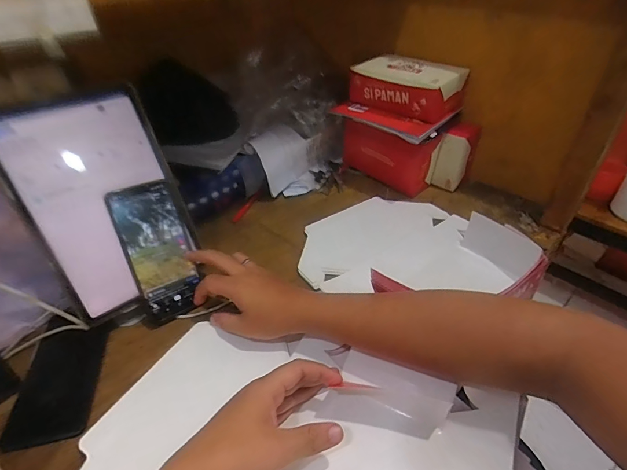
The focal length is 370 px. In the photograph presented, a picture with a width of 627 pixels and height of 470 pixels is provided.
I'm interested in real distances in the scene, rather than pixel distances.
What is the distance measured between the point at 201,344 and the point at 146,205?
0.610ft

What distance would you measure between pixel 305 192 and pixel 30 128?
1.444ft

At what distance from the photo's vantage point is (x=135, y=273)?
1.486 ft

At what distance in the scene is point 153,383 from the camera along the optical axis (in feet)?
1.27

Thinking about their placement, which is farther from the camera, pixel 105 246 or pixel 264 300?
pixel 105 246

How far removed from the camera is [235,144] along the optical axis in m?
0.66

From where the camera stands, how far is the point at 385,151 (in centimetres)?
69.0

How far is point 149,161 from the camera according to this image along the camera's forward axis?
0.47m

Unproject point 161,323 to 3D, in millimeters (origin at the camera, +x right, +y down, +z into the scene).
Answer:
(-196, 114, 472)

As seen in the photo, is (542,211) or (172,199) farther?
(542,211)

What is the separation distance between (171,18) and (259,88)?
0.32 metres

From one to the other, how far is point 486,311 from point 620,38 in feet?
1.28

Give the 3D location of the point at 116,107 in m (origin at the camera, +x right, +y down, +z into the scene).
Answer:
(-0.239, -0.154, 0.443)

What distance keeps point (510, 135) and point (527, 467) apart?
0.55 meters

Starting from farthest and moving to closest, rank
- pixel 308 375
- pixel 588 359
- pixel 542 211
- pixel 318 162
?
pixel 318 162 > pixel 542 211 > pixel 308 375 > pixel 588 359

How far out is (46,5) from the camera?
0.995 feet

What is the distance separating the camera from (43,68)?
2.070ft

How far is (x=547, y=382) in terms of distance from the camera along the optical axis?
281 mm

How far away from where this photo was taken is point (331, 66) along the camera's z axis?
74.9 cm

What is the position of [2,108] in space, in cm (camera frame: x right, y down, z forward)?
(-52.1, -21.2, 61.3)

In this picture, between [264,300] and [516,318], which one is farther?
[264,300]

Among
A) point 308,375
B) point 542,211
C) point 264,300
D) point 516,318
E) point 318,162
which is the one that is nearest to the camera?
point 516,318

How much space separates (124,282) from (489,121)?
68.1 cm
